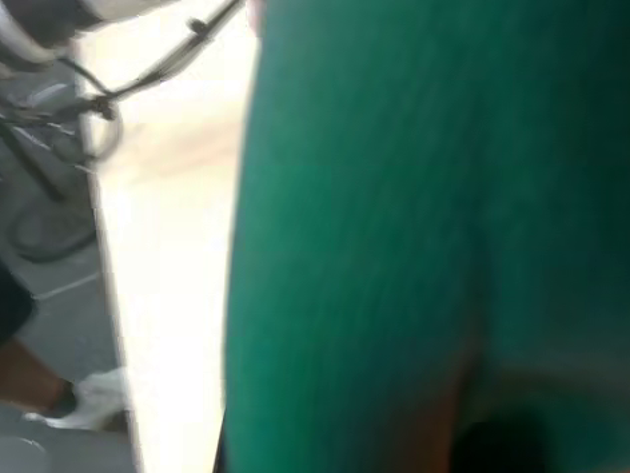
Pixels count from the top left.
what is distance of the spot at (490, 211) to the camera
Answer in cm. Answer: Approx. 6.0 cm.
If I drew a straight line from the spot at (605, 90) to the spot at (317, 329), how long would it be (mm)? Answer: Approx. 42 mm.
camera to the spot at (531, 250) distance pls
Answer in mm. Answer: Approx. 60 mm.
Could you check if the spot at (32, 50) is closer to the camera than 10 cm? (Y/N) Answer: N.
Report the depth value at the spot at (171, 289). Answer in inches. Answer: Approx. 11.3 in.
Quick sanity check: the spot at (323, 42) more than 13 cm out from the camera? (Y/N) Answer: N.
